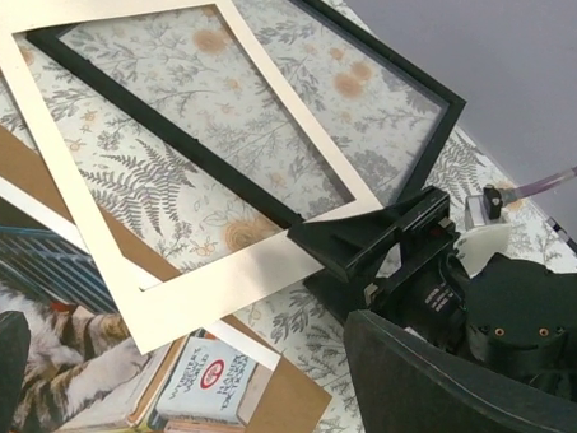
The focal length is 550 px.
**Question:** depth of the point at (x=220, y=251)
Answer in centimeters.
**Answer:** Close to 51.8 centimeters.

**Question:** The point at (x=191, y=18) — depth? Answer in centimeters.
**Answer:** It's 66.6 centimeters away.

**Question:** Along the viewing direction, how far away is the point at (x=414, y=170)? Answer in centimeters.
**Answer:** About 67.6 centimeters from the camera.

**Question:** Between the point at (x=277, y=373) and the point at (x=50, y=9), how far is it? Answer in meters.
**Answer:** Roughly 0.452 meters.

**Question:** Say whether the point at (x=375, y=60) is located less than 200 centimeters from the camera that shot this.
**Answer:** Yep.

